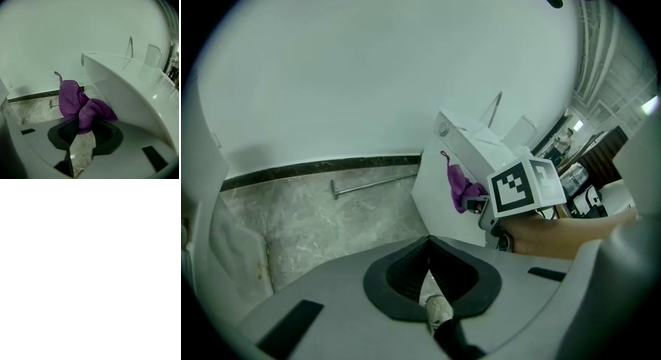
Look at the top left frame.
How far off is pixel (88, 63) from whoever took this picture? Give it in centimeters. It's about 16.9 cm away.
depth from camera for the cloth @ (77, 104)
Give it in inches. About 4.5 in from the camera.
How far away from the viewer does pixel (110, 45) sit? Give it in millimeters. It's about 467 mm away.
